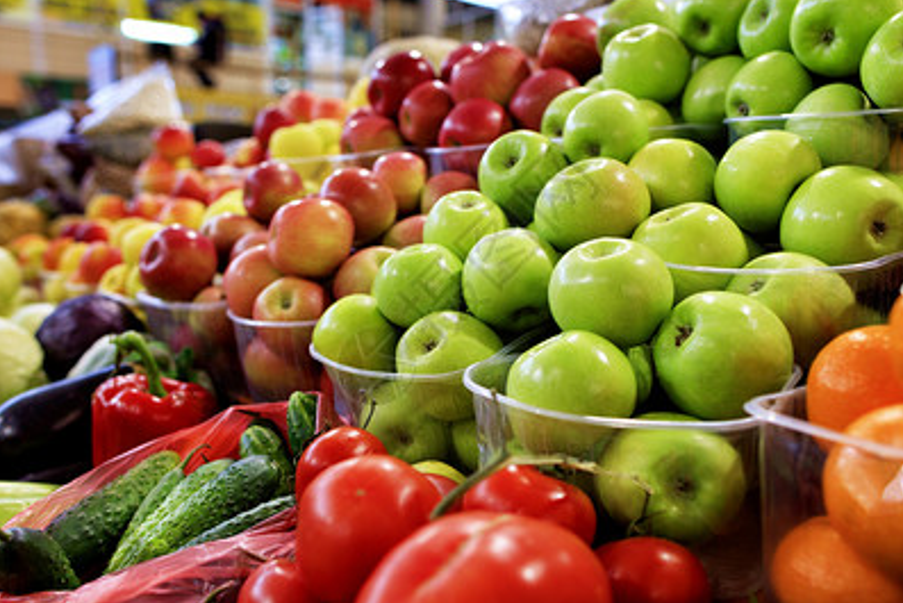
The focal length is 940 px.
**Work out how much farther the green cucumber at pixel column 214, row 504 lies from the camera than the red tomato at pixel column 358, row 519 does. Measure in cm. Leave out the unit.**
15.2

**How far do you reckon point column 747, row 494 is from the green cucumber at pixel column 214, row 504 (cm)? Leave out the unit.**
30.9

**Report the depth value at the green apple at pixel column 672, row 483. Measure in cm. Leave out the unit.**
45.8

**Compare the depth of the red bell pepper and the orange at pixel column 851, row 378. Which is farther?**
red bell pepper

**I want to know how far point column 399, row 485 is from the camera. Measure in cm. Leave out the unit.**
42.8

